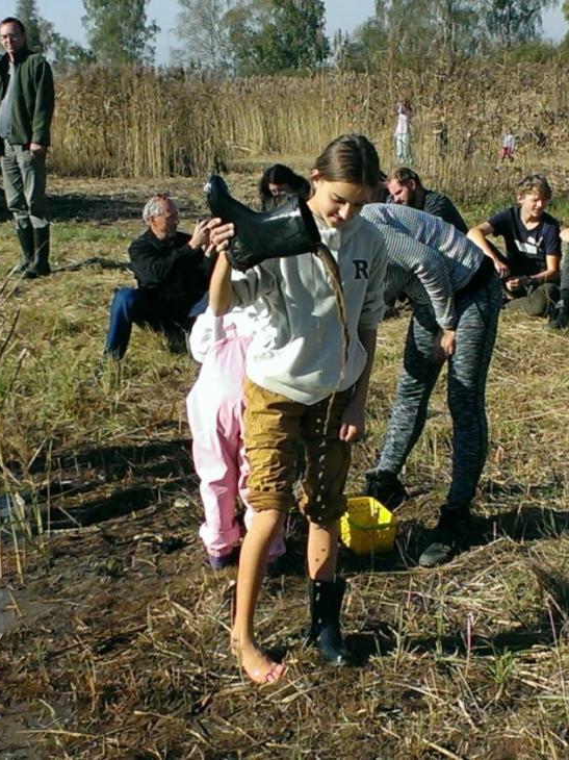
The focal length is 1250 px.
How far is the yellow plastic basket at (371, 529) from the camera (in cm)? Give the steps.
Endpoints: (366, 496), (366, 555)
Actual size: about 23.9 cm
Size in pixels = 555 - 496 = 59 px
Distance from the camera = focal length * actual size / size in pixels = 1250 * 23.9 / 59 = 506.4 cm
